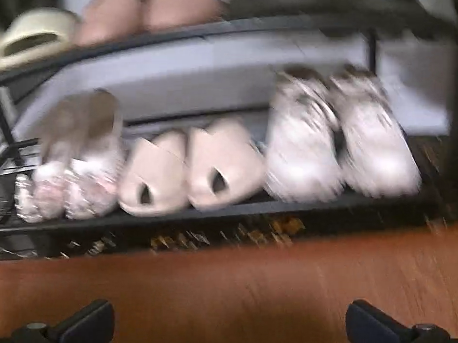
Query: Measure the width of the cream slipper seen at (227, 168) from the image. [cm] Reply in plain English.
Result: Around 8.8 centimetres, I'd say.
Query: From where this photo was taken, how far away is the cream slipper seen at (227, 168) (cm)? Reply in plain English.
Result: The depth is 39.6 centimetres.
